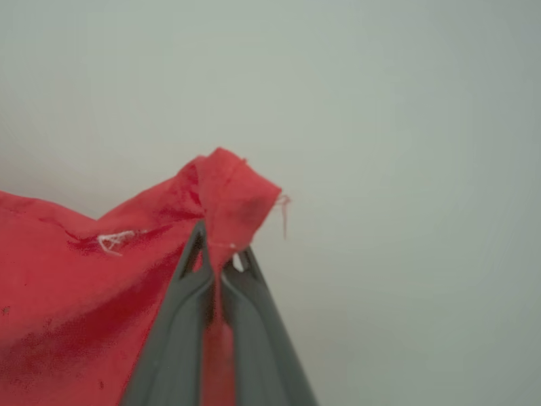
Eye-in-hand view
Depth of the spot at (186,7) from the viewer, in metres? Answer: The depth is 0.23 metres.
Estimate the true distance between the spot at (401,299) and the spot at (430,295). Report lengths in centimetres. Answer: roughly 2 centimetres
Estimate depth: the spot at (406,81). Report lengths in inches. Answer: That's 12 inches.
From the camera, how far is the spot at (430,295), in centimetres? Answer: Maybe 25 centimetres.
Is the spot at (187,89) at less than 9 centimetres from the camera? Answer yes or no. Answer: no
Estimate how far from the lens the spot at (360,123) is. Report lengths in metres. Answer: 0.29 metres.
